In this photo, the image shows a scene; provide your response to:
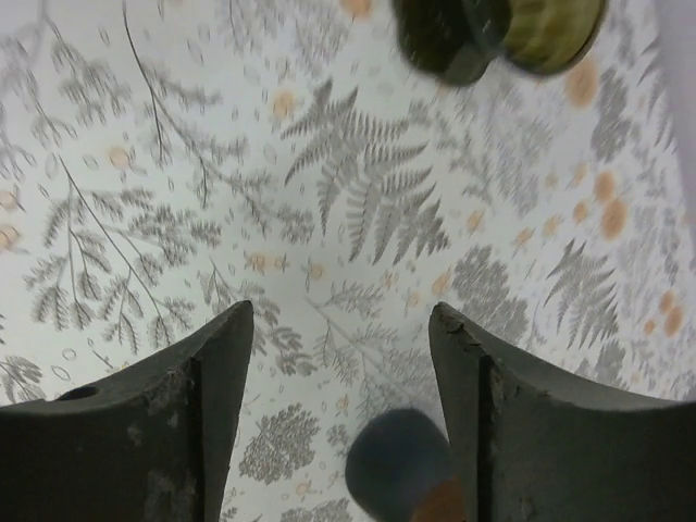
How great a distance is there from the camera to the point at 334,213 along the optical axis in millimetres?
288

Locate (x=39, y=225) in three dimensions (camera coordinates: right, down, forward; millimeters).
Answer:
(-156, -19, 214)

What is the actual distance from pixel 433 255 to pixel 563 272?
0.165 meters

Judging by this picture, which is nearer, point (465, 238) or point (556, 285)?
point (465, 238)

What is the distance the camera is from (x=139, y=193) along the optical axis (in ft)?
0.761

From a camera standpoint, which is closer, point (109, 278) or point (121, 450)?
point (121, 450)

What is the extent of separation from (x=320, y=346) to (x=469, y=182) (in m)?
0.172

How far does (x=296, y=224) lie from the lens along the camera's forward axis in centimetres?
27.7

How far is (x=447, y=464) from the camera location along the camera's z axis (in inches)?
12.14

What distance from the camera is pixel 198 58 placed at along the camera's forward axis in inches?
9.08

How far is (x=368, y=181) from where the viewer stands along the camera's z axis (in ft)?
0.967

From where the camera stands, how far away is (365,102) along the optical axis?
0.923 ft

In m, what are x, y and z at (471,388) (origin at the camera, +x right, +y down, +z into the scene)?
(0.030, 0.030, 0.102)

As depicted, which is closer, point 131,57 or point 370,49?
point 131,57

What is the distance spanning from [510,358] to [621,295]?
0.465 meters

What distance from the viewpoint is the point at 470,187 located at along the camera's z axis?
337 mm

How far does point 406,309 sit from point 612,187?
0.261 meters
